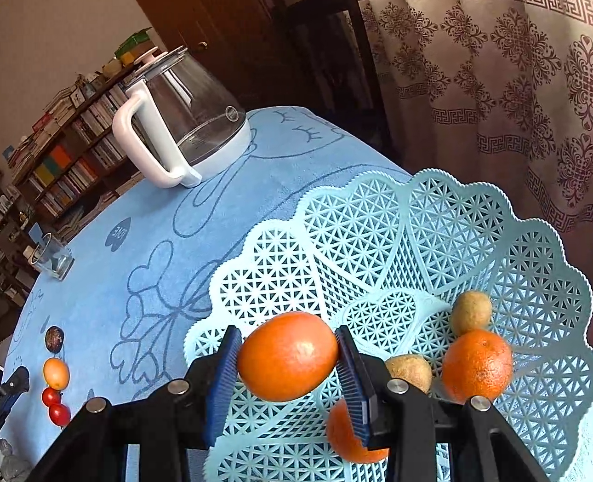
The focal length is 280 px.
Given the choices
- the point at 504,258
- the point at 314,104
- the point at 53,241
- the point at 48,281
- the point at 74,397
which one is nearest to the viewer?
the point at 504,258

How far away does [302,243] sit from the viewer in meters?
0.188

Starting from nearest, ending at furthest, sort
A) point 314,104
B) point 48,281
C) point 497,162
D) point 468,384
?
point 468,384
point 48,281
point 497,162
point 314,104

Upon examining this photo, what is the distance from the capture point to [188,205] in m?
0.344

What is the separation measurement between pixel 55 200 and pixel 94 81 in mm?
1095

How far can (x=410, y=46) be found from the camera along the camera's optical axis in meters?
0.715

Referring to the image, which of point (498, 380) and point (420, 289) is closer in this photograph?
point (498, 380)

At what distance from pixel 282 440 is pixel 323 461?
0.025 metres

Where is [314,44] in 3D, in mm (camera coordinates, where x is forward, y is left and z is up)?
(960, -82, 811)

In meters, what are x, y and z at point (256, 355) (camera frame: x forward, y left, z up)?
(0.097, 0.015, -0.042)

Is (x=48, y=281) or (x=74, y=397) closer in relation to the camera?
(x=74, y=397)

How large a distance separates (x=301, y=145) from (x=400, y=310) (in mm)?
240

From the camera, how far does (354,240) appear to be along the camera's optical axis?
0.188 metres

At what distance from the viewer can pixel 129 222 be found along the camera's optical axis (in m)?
0.399

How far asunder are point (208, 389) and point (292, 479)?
0.082 m

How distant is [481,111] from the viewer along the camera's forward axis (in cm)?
49.7

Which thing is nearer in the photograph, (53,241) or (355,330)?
(355,330)

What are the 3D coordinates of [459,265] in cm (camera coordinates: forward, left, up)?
(15.7, -10.3, -1.4)

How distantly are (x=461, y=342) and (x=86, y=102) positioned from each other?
2093 millimetres

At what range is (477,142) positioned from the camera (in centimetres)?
57.2

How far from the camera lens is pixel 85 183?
67.04 inches

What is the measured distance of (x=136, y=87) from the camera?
272mm

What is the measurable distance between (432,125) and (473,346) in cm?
82.6
